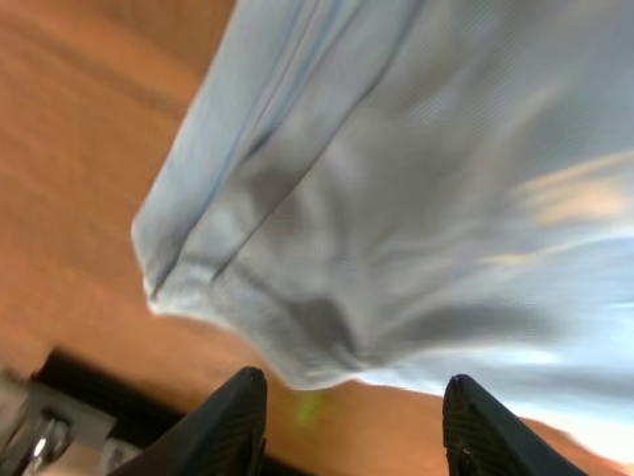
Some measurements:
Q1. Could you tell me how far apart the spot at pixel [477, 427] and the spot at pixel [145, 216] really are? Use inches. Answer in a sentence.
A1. That's roughly 5.3 in.

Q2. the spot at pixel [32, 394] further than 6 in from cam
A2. yes

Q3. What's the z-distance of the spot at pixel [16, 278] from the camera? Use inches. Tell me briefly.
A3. Looks like 8.5 in.

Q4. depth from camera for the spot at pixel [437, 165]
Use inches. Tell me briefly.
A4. 4.5 in.

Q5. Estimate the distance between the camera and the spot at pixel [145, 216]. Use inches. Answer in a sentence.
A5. The spot at pixel [145, 216] sits about 6.4 in away.

